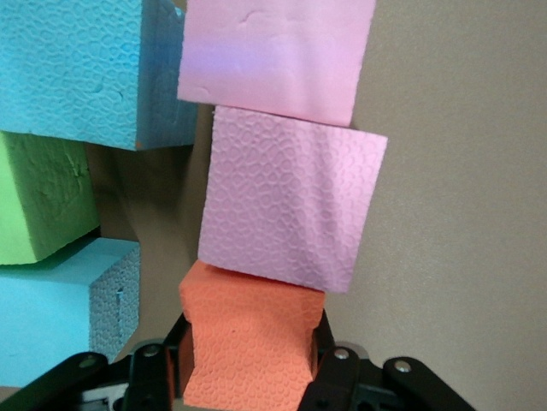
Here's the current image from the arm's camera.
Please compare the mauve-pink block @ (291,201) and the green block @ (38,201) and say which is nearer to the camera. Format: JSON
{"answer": "mauve-pink block"}
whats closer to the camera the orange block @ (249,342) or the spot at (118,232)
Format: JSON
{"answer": "orange block @ (249,342)"}
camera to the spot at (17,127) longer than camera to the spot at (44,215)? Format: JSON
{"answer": false}
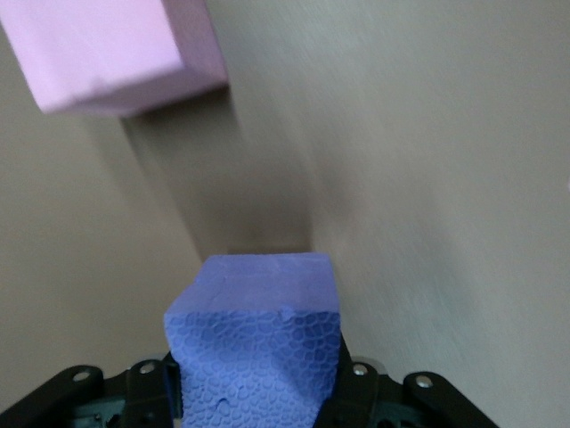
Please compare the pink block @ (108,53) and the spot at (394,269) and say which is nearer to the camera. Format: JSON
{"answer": "pink block @ (108,53)"}
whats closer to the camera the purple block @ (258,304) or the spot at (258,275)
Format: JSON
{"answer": "purple block @ (258,304)"}
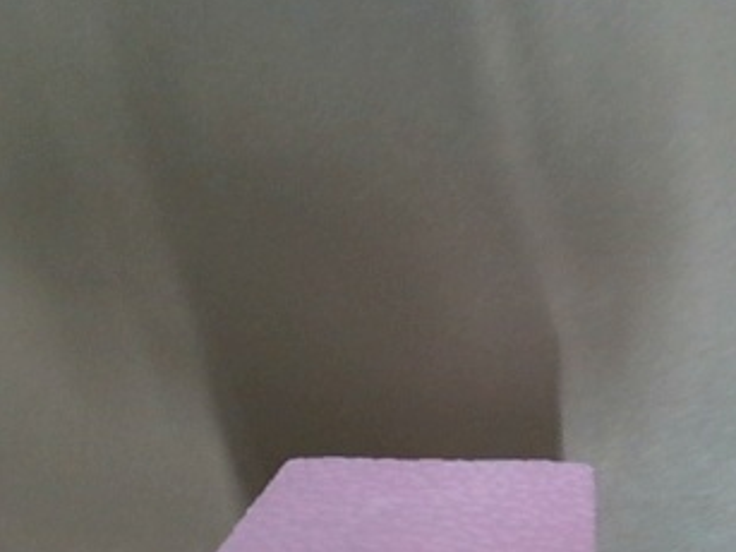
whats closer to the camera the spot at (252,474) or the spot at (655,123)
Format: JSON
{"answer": "spot at (655,123)"}
